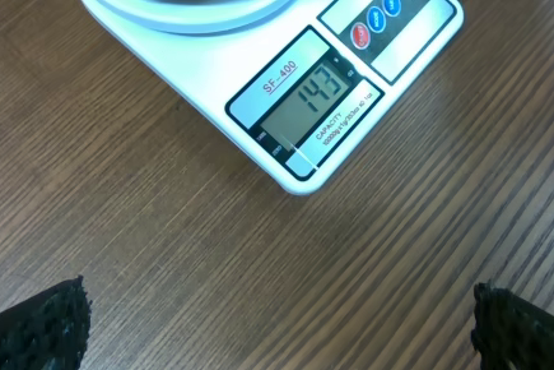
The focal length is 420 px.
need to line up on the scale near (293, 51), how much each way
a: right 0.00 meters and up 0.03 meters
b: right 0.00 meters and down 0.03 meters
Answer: a
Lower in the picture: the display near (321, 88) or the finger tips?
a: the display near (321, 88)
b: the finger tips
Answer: b
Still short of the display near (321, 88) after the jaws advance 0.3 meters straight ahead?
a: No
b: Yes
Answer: a
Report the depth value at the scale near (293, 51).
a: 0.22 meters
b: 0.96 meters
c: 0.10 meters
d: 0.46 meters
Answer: a
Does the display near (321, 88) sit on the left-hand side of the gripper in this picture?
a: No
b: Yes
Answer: a
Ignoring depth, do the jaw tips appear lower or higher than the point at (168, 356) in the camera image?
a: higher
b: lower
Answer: a
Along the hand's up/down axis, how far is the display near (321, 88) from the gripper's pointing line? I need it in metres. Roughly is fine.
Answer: up 0.01 meters
